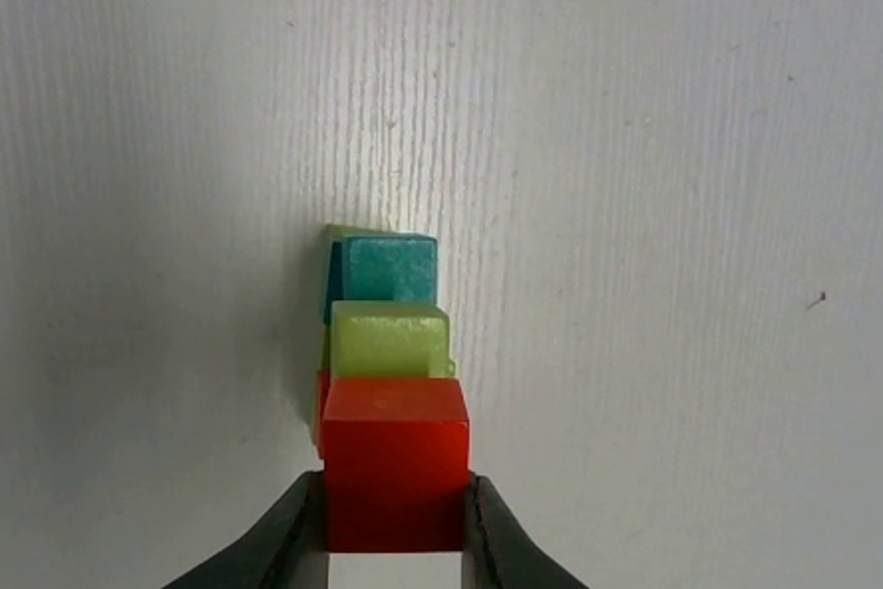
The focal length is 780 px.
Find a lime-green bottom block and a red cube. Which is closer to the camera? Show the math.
Lime-green bottom block: pixel (376, 337), depth ≈ 16.3 cm
Red cube: pixel (394, 434), depth ≈ 13.3 cm
Comparison: 13.3 < 16.3
Closer to the camera: red cube
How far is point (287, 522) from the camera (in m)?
0.116
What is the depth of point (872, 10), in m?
0.297
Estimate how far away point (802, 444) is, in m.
0.342
